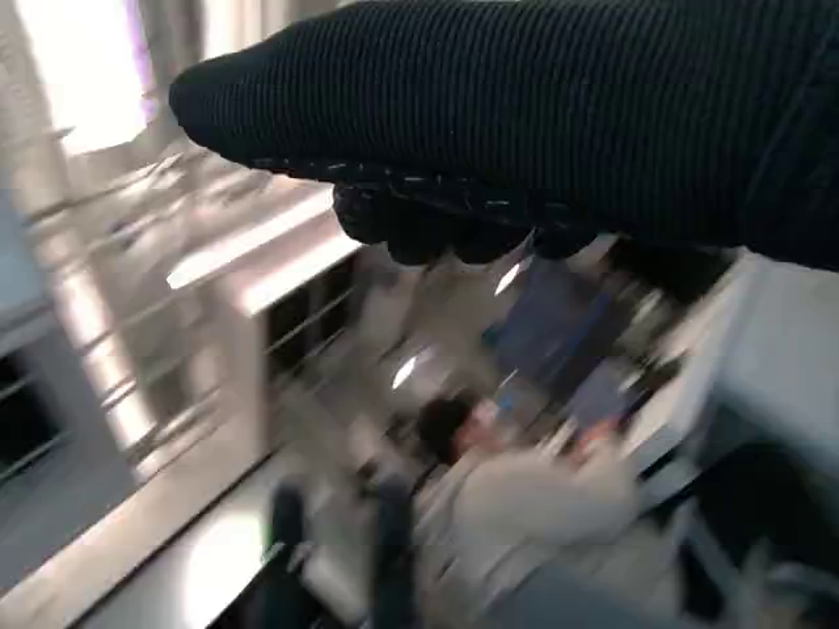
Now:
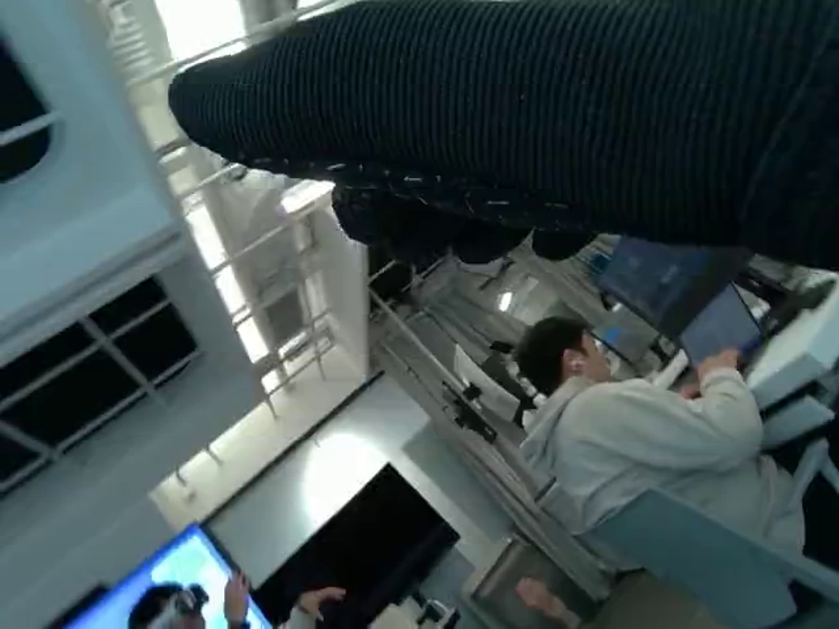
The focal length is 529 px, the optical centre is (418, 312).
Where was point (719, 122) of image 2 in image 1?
on the gripper
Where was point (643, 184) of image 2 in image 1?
on the gripper
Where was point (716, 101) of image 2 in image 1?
on the gripper
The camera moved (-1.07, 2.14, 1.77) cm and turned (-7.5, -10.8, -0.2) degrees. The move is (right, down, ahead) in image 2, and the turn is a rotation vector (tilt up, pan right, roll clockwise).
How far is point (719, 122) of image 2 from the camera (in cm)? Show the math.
Same point in image 1: it moves with the camera, so can't triangulate
Depth ≈ 5.5 cm
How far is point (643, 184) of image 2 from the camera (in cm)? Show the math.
Same point in image 1: it moves with the camera, so can't triangulate
Depth ≈ 6.2 cm
